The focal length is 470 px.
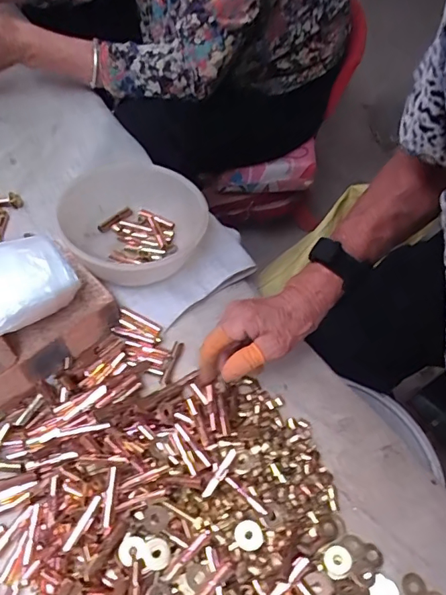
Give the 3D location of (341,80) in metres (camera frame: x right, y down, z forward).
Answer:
(0.236, -0.431, 0.962)

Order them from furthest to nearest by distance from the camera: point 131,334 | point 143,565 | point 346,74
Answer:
point 346,74 > point 131,334 > point 143,565

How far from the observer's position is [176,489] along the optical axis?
0.41 metres

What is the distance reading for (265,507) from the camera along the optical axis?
412 millimetres

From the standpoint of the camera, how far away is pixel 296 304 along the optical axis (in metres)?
0.45

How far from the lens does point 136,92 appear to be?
0.69m

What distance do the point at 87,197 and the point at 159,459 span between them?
297 mm

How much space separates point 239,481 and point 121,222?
0.33 metres

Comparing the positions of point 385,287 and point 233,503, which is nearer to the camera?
point 233,503

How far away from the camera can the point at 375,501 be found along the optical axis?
1.440 ft

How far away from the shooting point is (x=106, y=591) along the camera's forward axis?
372mm

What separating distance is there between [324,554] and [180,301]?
10.92 inches

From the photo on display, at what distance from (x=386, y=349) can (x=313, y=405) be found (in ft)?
0.84

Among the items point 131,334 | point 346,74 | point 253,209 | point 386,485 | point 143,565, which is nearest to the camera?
point 143,565

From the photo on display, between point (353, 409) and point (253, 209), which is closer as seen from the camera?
point (353, 409)

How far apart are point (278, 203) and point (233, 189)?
14.4cm

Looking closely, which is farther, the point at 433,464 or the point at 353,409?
the point at 433,464

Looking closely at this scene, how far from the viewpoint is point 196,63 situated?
0.68m

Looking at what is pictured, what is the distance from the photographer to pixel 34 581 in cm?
38.1

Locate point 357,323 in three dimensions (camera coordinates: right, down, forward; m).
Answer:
(0.197, 0.038, 0.695)

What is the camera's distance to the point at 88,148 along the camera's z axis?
65.4 cm

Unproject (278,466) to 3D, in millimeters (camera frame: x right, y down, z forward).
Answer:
(52, 157, 438)

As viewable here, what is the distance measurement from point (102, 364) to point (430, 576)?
1.160ft
